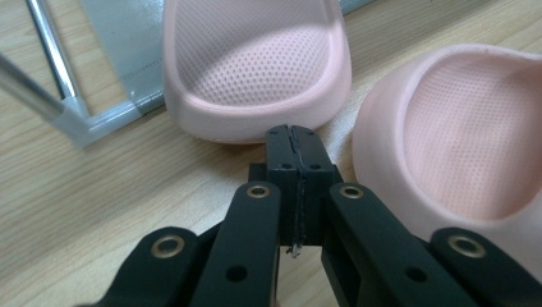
Query: From the camera, how far is the dimpled footbed seen at (256, 51) in centimetres?
Result: 11.2 centimeters
Query: How far do you reckon the dimpled footbed seen at (256, 51) is from point (44, 70) in centimetres?
Result: 13.8 centimeters
Query: closest to cam between point (243, 204) and point (109, 53)?
Result: point (243, 204)
Query: What's the range from the camera to point (109, 64) in centimetres?
Result: 16.6 centimeters
Query: Pick the nearer of point (44, 70) and point (35, 227).
Result: point (35, 227)
